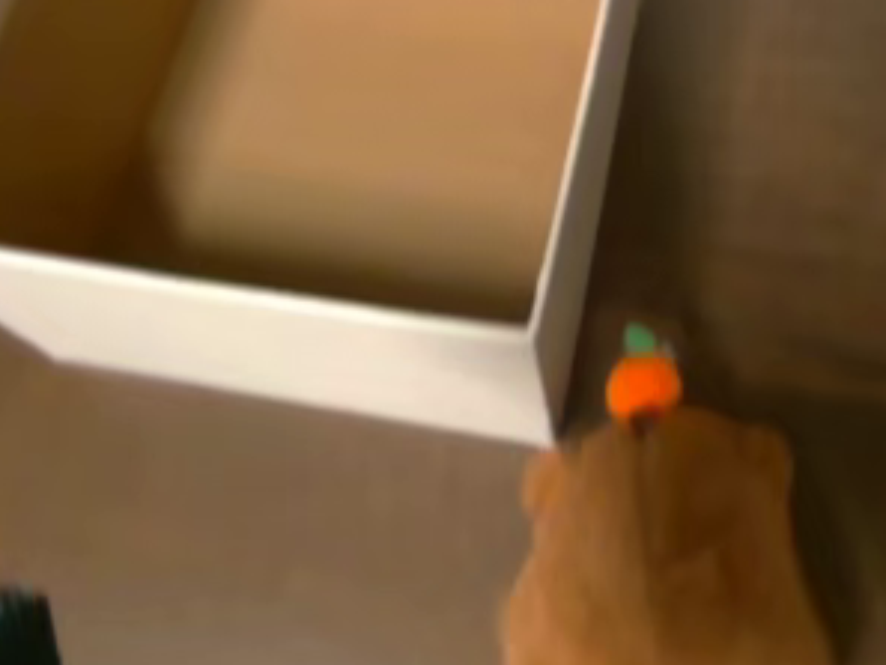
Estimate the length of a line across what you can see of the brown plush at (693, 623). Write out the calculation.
Physical size ~ 7.6 cm
Edge pixels: (502, 623), (815, 623)
Size in pixels = 815 - 502 = 313 px
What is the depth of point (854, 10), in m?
0.357
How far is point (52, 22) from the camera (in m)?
0.307
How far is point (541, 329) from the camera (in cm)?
23.2
